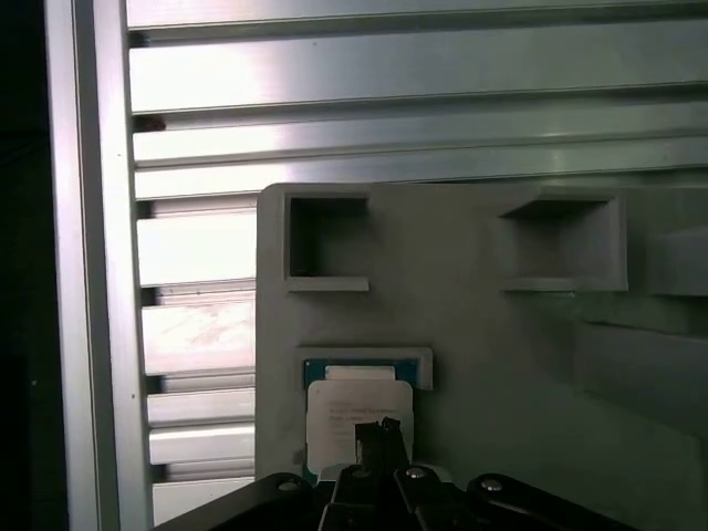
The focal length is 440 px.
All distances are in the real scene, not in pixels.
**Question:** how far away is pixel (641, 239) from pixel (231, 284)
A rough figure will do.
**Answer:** approx. 0.19 metres

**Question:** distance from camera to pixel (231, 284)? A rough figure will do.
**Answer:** approx. 0.20 metres

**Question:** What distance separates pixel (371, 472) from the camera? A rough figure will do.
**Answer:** approx. 0.11 metres

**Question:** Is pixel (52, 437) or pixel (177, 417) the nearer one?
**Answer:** pixel (177, 417)

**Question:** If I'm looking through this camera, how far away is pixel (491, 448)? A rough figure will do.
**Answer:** approx. 0.19 metres

